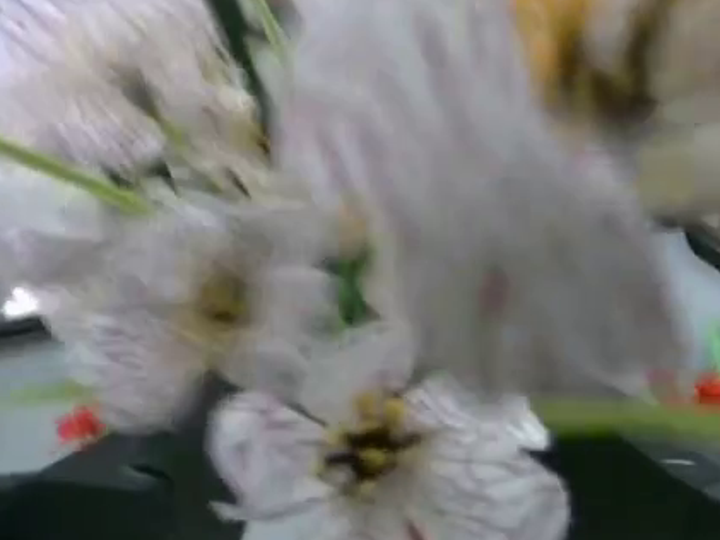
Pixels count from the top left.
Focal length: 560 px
**Range to the spot at [118, 445]? Report lengths in cm. Number only.**
6

**Camera-to-spot at [712, 275] range? Report lengths in cm. Number only.**
50

**Who's farther from the camera here, the spot at [674, 472] or the spot at [17, 421]?**
spot at [17, 421]

**Would you say the spot at [609, 532] sits under 3 cm away from the camera?**
no

**distance from the spot at [609, 532] to the spot at [712, 275]? Report lengths in cm. Number only.**
51

**Estimate the distance from the camera to the spot at [2, 525]. Report lengths in cm. Number only.**
3

**Guess how far the spot at [703, 387] is from the lens. Report lengths in cm. Number only.**
35

